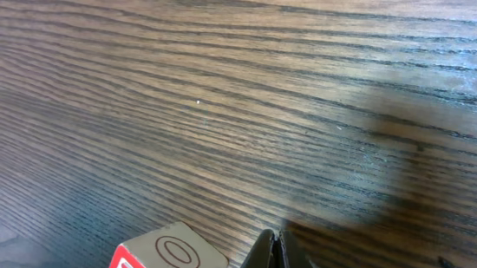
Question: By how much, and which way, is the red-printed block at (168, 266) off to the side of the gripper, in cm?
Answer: Left 3.7 cm

